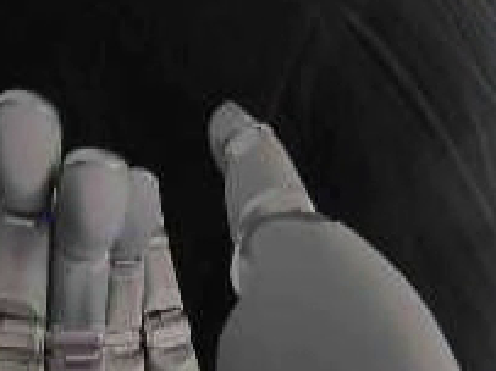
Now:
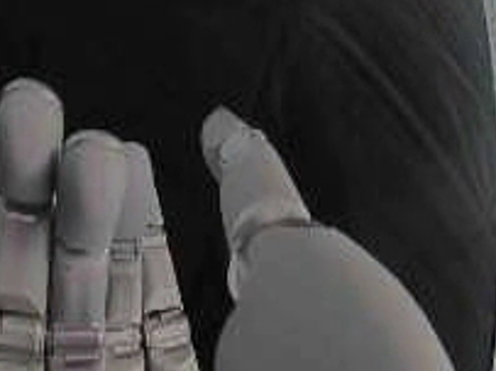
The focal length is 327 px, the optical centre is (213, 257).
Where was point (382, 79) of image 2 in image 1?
[409, 84]
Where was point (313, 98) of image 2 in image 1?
[341, 97]
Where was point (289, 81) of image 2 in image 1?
[317, 78]
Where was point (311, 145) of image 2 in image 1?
[336, 143]
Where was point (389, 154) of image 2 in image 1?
[413, 160]
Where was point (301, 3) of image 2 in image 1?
[333, 2]
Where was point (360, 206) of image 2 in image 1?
[381, 208]
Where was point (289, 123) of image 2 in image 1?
[316, 119]
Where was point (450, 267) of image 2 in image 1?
[467, 279]
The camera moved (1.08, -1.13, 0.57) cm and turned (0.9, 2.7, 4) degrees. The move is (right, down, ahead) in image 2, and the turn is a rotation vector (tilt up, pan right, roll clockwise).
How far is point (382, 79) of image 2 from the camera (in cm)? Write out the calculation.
Match in image 1: (409, 84)
Lens distortion: too large to triangulate
Depth by eye ≈ 91.1 cm
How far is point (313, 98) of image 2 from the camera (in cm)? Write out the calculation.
Match in image 1: (341, 97)
Lens distortion: too large to triangulate
Depth by eye ≈ 78.5 cm
